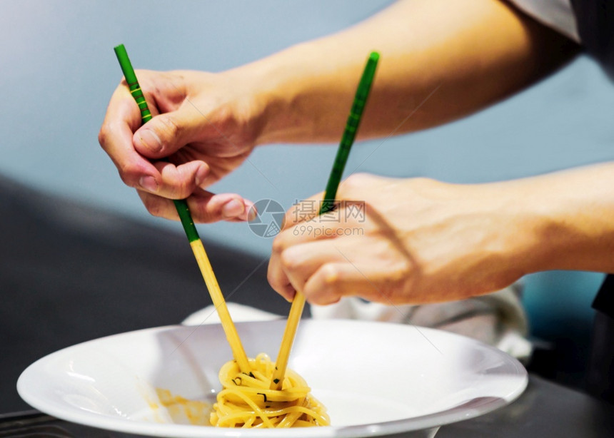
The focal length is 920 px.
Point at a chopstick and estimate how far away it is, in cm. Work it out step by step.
Pixel: (324, 209)
Opposite edges: (273, 389), (373, 52)
Size in the image = sqrt((373 - 273)**2 + (389 - 52)**2) = 352 px
True size ~ 19.2 cm
Depth = focal length * true size / size in the image = 920 * 19.2 / 352 = 50.2 cm
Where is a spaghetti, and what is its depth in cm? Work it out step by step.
Pixel: (264, 400)
Opposite edges: (220, 391), (325, 409)
Size in the image = sqrt((325 - 220)**2 + (409 - 391)**2) = 107 px
True size ~ 6.5 cm
Depth = focal length * true size / size in the image = 920 * 6.5 / 107 = 55.9 cm
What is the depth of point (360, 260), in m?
0.503
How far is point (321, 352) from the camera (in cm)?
60.8
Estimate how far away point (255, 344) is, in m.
0.614
